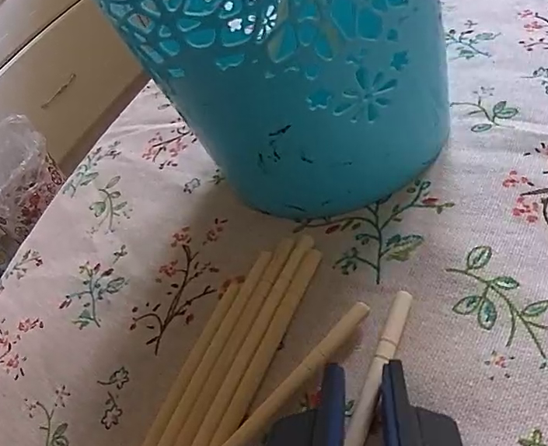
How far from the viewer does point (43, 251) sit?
248 mm

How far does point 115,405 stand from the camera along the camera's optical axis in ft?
0.516

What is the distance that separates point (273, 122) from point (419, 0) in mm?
59

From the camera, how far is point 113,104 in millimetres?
1417

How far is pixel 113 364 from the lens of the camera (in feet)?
0.562

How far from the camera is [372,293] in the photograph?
147 mm

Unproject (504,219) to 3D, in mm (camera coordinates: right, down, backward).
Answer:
(75, -2, -143)

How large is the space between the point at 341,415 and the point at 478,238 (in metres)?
0.078

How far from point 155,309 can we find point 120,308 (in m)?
0.019

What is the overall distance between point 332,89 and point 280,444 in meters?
0.098

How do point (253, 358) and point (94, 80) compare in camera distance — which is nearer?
point (253, 358)

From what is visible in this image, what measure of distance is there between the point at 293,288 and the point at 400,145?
0.201 ft

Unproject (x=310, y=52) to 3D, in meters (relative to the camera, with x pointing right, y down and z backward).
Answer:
(0.009, -0.048, -0.128)

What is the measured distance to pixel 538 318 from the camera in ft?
0.381

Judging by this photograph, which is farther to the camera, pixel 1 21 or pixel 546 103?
pixel 1 21

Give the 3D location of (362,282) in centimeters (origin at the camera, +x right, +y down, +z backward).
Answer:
(2.8, 1.9, -15.1)

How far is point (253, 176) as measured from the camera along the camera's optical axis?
171mm

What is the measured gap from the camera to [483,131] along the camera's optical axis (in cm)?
17.6

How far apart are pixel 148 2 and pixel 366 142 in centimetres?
8.2

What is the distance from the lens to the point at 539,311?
117mm

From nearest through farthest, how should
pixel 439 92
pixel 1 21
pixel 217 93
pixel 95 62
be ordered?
1. pixel 217 93
2. pixel 439 92
3. pixel 1 21
4. pixel 95 62

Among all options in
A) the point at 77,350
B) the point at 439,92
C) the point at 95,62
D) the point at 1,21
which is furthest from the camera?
the point at 95,62

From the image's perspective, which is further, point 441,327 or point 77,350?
point 77,350
